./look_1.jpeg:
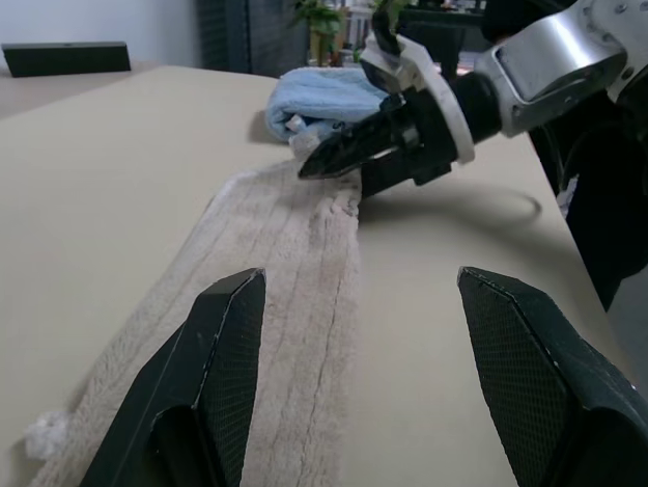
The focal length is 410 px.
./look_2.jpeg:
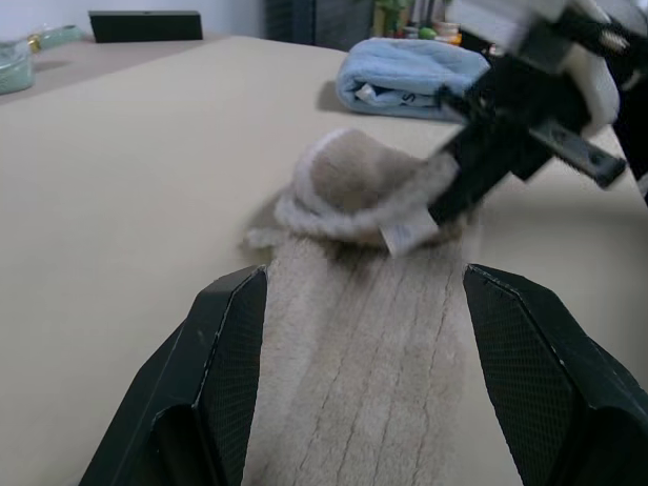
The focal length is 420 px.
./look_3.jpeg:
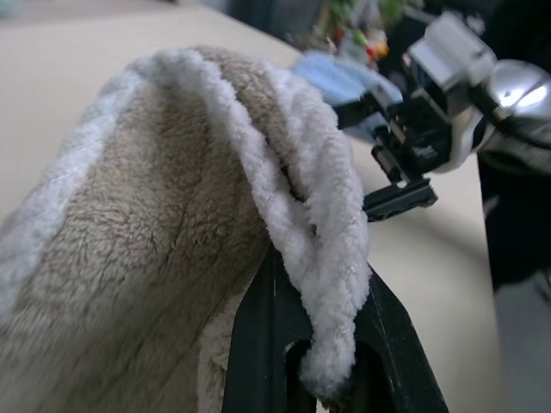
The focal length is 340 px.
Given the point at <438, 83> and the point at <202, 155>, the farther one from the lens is the point at <438, 83>.
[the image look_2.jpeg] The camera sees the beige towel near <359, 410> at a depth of six inches.
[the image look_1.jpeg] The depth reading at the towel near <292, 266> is nine inches.
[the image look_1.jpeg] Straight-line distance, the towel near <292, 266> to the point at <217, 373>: seven inches.
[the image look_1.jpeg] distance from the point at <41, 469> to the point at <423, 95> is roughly eleven inches
